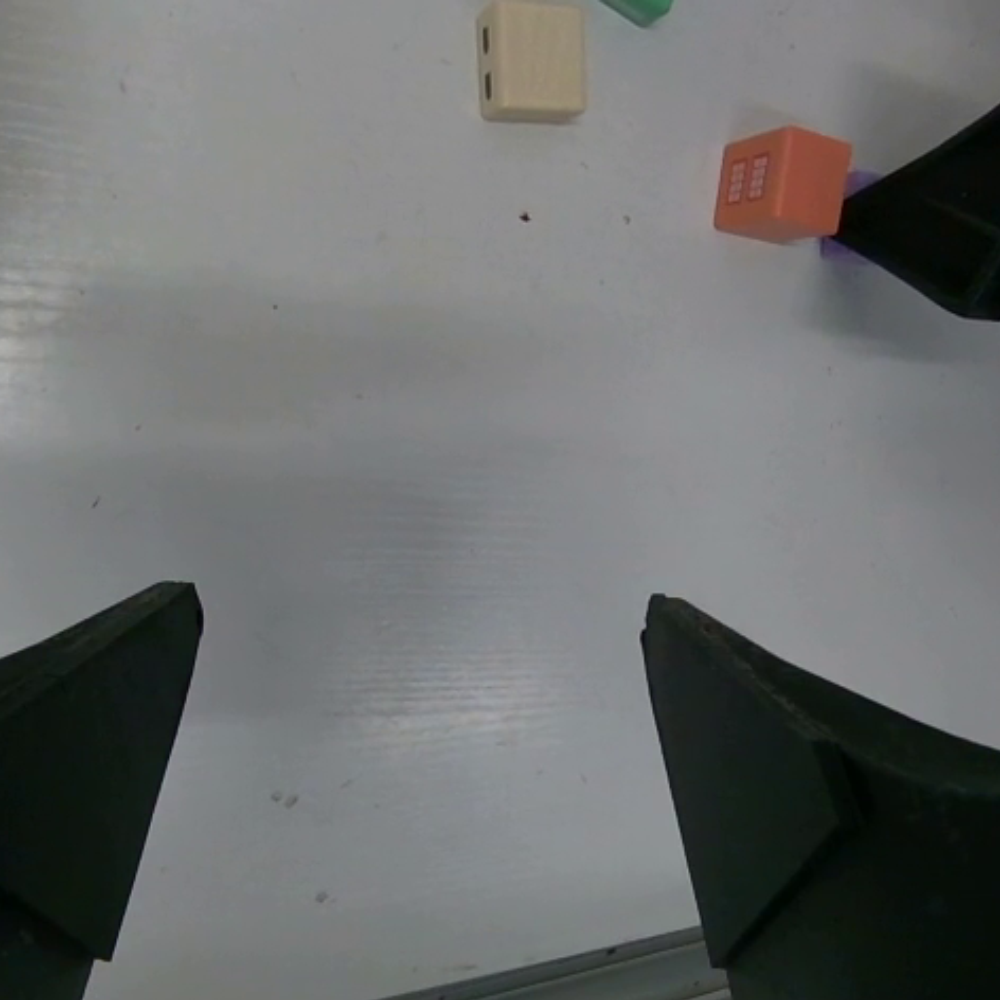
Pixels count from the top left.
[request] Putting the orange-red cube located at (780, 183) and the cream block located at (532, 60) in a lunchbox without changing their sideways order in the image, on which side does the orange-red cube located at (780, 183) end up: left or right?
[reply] right
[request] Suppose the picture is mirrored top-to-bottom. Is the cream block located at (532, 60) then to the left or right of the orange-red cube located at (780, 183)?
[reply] left
